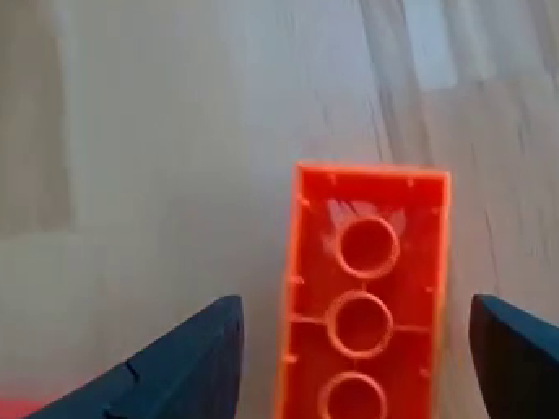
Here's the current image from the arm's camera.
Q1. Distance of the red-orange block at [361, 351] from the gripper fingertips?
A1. 0.009 m

